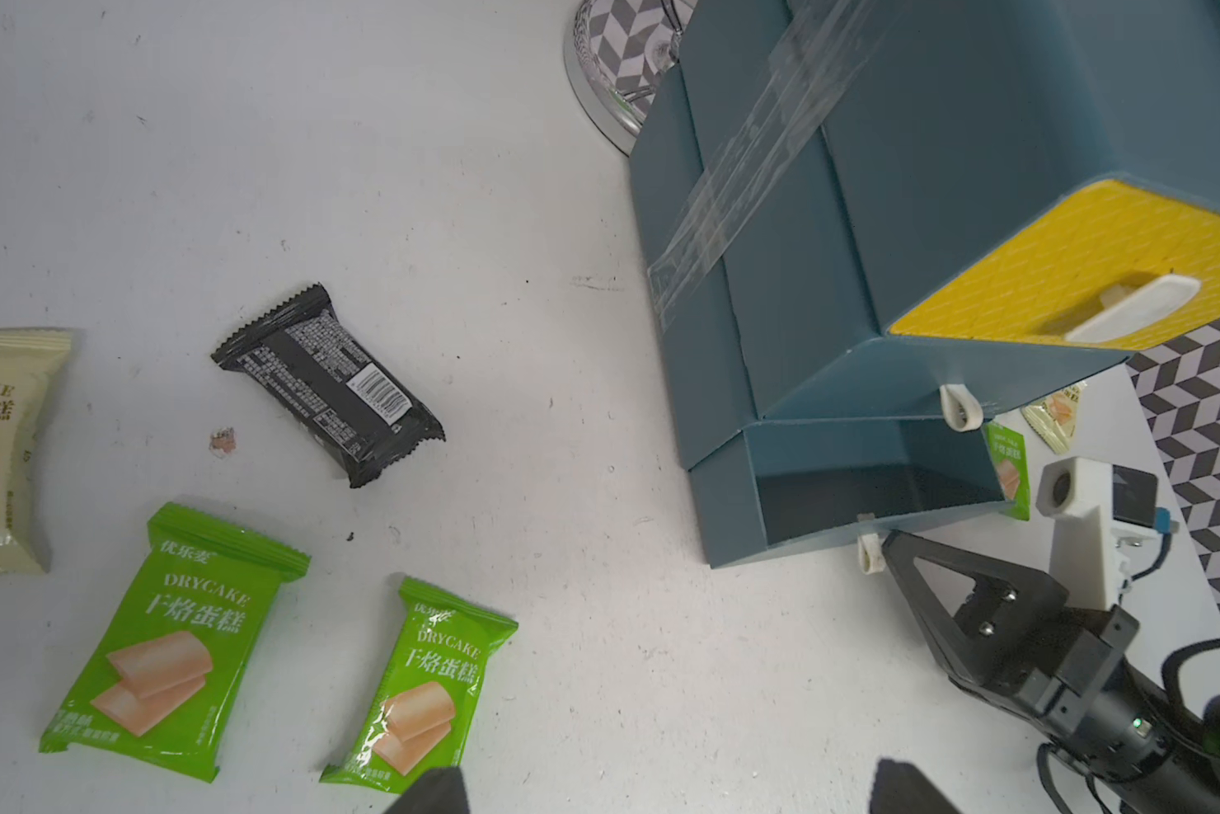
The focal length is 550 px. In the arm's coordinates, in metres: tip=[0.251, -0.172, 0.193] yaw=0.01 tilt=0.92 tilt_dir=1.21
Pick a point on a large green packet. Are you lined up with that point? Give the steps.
Large green packet: pixel (172, 645)
Where the gripper would land if it went straight down: (451, 706)
Gap right in the picture ≈ -0.103 m
Gap up in the picture ≈ 0.022 m
Picture right, in the arm's axes = (cos(yaw), sin(yaw)) = (cos(0.01), sin(0.01)) = (1.000, 0.010)
Picture up, in the arm's axes = (-sin(yaw), cos(yaw)) = (-0.010, 1.000)
Move = gap right × picture right + gap up × picture up = -0.103 × (1.000, 0.010) + 0.022 × (-0.010, 1.000) = (-0.103, 0.021) m
New position = tip + move = (0.251, -0.172) + (-0.103, 0.021) = (0.148, -0.151) m
Distance to move = √((-0.103)² + 0.021²) = 0.105 m
Lined up (within 0.02 m)? 0.105 ≥ 0.02, so no
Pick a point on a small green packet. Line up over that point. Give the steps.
Small green packet: pixel (419, 687)
Where the gripper would land if it went straight down: (451, 706)
Gap right in the picture ≈ -0.014 m
Gap up in the picture ≈ 0.007 m
Picture right, in the arm's axes = (cos(yaw), sin(yaw)) = (cos(0.01), sin(0.01)) = (1.000, 0.010)
Picture up, in the arm's axes = (-sin(yaw), cos(yaw)) = (-0.010, 1.000)
Move = gap right × picture right + gap up × picture up = -0.014 × (1.000, 0.010) + 0.007 × (-0.010, 1.000) = (-0.014, 0.007) m
New position = tip + move = (0.251, -0.172) + (-0.014, 0.007) = (0.237, -0.165) m
Distance to move = √((-0.014)² + 0.007²) = 0.016 m
Lined up already (within 0.02 m)? 0.016 < 0.02, so yes
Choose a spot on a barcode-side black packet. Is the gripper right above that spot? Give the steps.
Barcode-side black packet: pixel (328, 385)
Where the gripper would land if it went straight down: (451, 706)
Gap right in the picture ≈ -0.068 m
Gap up in the picture ≈ 0.128 m
Picture right, in the arm's axes = (cos(yaw), sin(yaw)) = (cos(0.01), sin(0.01)) = (1.000, 0.010)
Picture up, in the arm's axes = (-sin(yaw), cos(yaw)) = (-0.010, 1.000)
Move = gap right × picture right + gap up × picture up = -0.068 × (1.000, 0.010) + 0.128 × (-0.010, 1.000) = (-0.069, 0.127) m
New position = tip + move = (0.251, -0.172) + (-0.069, 0.127) = (0.182, -0.045) m
Distance to move = √((-0.069)² + 0.127²) = 0.145 m
Lined up (within 0.02 m)? 0.145 ≥ 0.02, so no
